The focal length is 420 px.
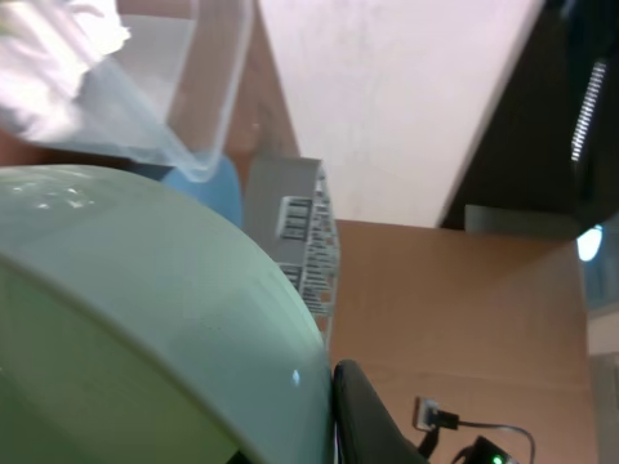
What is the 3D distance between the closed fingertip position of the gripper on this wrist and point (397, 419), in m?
1.09

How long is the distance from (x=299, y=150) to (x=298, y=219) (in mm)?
379

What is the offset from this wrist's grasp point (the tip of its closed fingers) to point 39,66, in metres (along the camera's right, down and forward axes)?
(-0.121, -0.107, 0.092)

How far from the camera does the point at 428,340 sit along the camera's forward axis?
1113 mm

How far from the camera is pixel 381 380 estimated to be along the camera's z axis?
1097 millimetres

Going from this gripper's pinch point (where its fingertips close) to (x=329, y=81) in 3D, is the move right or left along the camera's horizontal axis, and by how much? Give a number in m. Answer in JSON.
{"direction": "right", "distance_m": 0.032}

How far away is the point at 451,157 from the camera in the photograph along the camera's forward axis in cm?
87.3

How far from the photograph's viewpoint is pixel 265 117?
2.166 ft

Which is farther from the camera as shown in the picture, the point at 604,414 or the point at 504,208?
the point at 604,414

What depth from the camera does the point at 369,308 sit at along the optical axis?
1.17 m

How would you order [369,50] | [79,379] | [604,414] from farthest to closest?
1. [604,414]
2. [369,50]
3. [79,379]

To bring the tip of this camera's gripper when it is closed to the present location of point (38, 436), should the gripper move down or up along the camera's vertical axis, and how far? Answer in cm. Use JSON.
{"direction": "down", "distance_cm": 2.5}

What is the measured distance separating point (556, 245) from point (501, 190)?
31.7 centimetres

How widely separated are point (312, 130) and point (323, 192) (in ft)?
0.76

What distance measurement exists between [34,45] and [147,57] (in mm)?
79

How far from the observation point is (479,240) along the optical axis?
118.2cm

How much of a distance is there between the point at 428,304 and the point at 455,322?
8.5 cm

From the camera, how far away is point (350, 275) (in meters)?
1.21

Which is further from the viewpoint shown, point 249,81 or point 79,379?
point 249,81

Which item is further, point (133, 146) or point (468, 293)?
point (468, 293)

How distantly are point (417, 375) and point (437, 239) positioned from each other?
385 millimetres

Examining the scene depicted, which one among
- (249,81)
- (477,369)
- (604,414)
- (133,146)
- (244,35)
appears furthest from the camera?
(604,414)

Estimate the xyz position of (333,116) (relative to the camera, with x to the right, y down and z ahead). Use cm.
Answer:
(4.6, -21.8, 79.3)

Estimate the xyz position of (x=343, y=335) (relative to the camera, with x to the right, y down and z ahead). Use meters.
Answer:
(0.096, 0.286, 1.152)

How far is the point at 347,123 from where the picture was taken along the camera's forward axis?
0.80 metres

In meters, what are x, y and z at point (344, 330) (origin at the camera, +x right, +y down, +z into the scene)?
(0.099, 0.273, 1.155)

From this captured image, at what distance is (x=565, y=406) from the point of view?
3.321 ft
